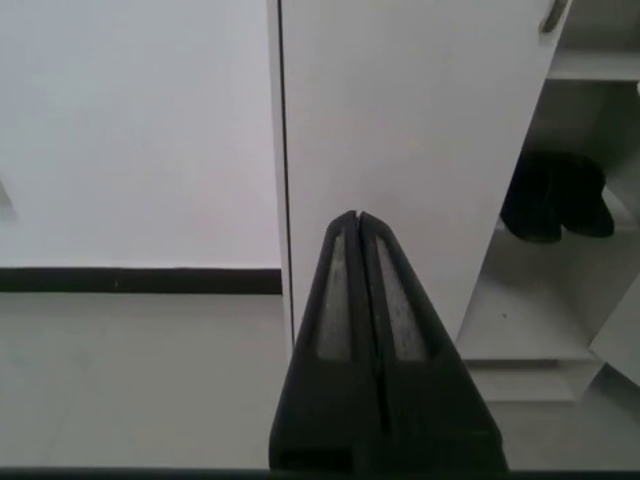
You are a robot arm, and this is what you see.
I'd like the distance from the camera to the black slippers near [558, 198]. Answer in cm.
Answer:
63.8 cm
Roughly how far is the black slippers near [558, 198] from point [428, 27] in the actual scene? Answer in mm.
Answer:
381 mm
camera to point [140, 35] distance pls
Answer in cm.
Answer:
64.8 cm
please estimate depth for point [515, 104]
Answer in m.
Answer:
0.430 m
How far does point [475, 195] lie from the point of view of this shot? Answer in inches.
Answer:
19.5 in
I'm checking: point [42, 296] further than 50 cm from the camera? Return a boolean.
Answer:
true
